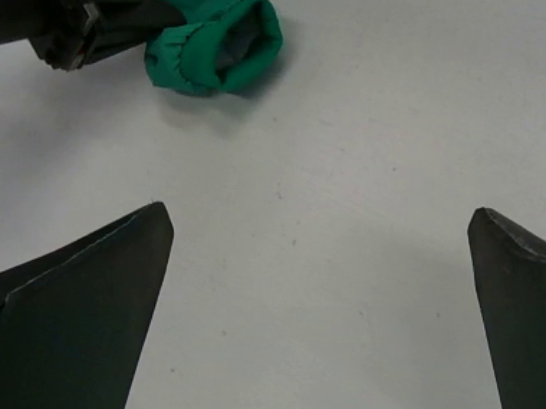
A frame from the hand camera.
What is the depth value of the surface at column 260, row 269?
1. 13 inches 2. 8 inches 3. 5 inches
1
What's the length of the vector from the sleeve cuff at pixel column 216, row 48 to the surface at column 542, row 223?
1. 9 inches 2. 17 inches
1
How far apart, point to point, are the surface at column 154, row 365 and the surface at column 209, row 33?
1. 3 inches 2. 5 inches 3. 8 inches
3
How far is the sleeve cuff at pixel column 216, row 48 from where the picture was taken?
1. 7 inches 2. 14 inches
2
